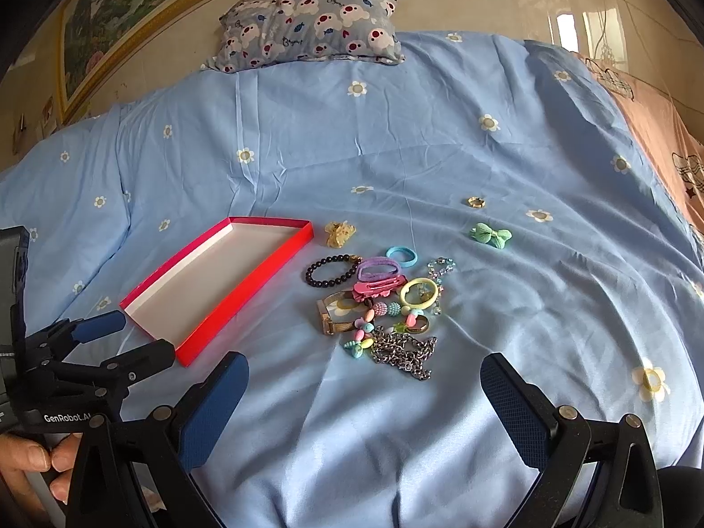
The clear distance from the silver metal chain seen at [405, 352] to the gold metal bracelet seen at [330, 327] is 2 cm.
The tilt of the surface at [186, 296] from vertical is 88°.
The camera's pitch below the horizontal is 34°.
